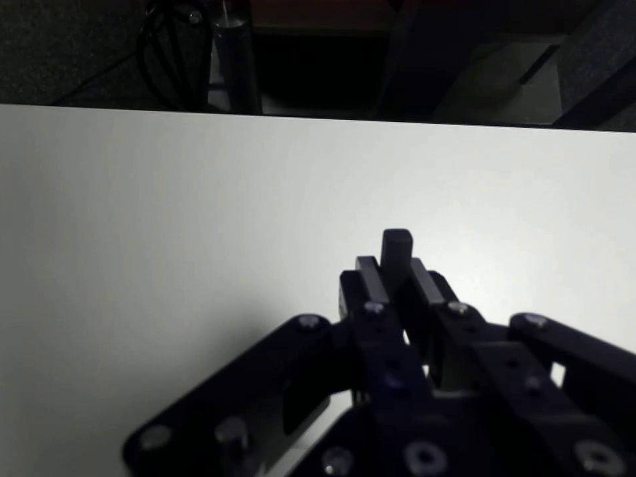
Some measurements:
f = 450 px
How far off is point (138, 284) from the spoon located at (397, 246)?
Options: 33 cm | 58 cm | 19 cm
19 cm

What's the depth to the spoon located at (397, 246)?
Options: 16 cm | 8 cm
16 cm

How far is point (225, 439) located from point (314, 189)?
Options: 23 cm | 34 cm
23 cm

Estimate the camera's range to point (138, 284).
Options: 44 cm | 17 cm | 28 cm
28 cm

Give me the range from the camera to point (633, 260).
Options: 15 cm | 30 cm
30 cm

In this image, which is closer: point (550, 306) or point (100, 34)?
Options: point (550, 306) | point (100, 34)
point (550, 306)

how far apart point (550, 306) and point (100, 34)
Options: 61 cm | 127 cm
127 cm

